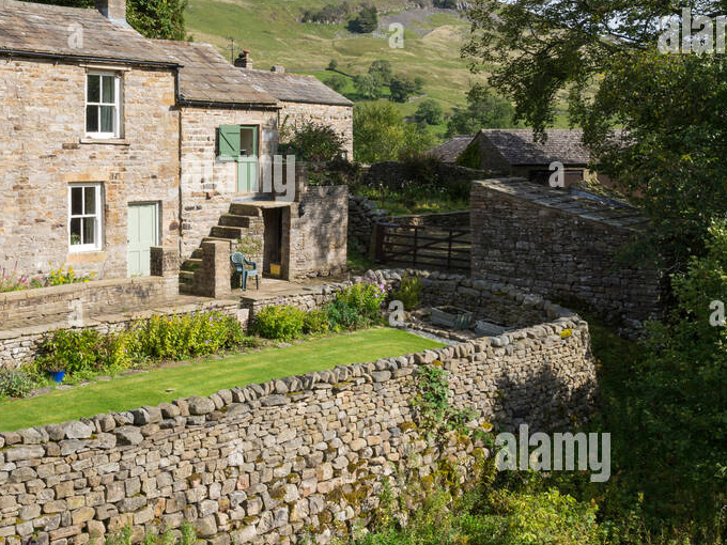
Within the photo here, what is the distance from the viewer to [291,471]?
12.4m

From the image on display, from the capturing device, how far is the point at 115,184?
66.9ft

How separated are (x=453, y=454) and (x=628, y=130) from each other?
13.2 meters

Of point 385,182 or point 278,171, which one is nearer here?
point 278,171

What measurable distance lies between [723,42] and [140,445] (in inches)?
611

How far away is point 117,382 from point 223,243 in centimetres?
768

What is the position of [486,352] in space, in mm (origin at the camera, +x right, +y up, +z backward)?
(2276, -1493, -16389)

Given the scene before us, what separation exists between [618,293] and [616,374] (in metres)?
3.01

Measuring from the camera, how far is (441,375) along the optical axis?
15279 mm

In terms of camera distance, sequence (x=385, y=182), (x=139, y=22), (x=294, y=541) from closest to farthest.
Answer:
(x=294, y=541) → (x=139, y=22) → (x=385, y=182)

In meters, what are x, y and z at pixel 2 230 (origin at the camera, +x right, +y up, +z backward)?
(-8.26, 0.95, -17.97)

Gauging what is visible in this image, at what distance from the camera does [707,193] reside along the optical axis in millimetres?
18131

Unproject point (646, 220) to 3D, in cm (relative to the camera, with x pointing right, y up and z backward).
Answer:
(718, 139, -2272)

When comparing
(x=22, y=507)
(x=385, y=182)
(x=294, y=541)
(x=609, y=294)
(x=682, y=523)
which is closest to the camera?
(x=22, y=507)

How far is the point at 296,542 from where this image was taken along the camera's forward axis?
12.2 m

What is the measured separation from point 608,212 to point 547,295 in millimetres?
2769

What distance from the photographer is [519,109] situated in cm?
3102

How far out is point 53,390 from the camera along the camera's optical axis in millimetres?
13203

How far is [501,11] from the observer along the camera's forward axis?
29.7 metres

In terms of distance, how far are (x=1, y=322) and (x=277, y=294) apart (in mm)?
6220

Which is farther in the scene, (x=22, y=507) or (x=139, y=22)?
(x=139, y=22)

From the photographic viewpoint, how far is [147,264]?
851 inches

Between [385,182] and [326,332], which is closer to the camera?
[326,332]
